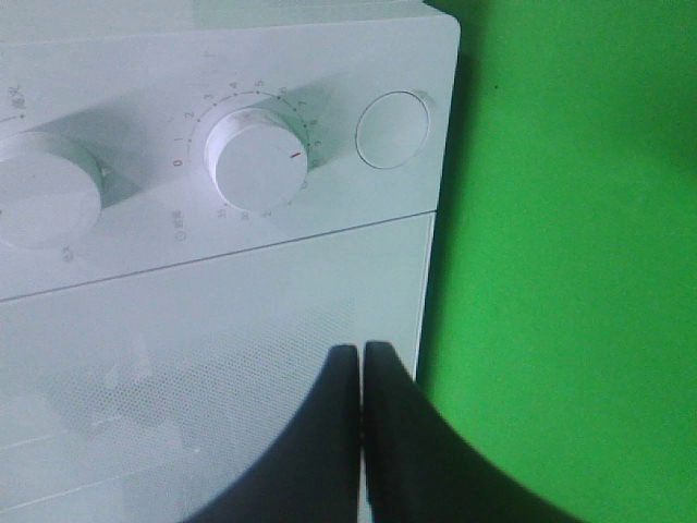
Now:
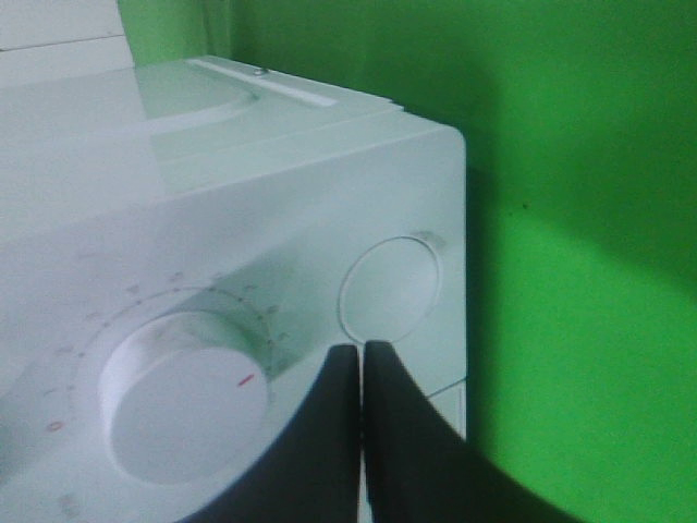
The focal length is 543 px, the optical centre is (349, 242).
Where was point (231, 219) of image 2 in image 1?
[298, 53]
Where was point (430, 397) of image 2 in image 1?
[409, 217]
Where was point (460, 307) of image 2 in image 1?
[439, 154]
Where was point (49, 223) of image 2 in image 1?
[195, 31]
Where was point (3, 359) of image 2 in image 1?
[156, 111]
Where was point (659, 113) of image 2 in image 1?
[575, 22]
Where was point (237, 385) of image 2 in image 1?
[290, 156]
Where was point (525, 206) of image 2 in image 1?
[495, 87]
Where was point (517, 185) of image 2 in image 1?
[493, 71]
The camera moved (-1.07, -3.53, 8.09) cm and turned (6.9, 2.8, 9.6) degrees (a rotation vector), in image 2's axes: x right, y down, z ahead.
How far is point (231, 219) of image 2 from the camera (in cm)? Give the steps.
In image 1: (298, 53)
Lens distortion: small
With the camera's turn undone = (298, 53) rotated by (-6.9, -2.8, -9.6) degrees = (249, 135)
Disparity in y = 135 - 219 = -84 px
Pixels from centre = 135 - 242 = -107 px
Depth = (focal length * move down - pixels from centre * move ahead) / disparity = (543 * (-3.53) - (-107) * 8.09) / (-84) = (-1916.79 - (-865.63)) / (-84) = -1051.16 / (-84) = 12.5 cm
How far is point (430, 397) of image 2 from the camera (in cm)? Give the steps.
In image 1: (409, 217)
Lens distortion: small
With the camera's turn undone = (409, 217) rotated by (-6.9, -2.8, -9.6) degrees = (383, 275)
Disparity in y = 275 - 397 = -122 px
Pixels from centre = 275 - 242 = 33 px
Depth = (focal length * move down - pixels from centre * move ahead) / disparity = (543 * (-3.53) - 33 * 8.09) / (-122) = (-1916.79 - 266.97) / (-122) = -2183.76 / (-122) = 17.9 cm
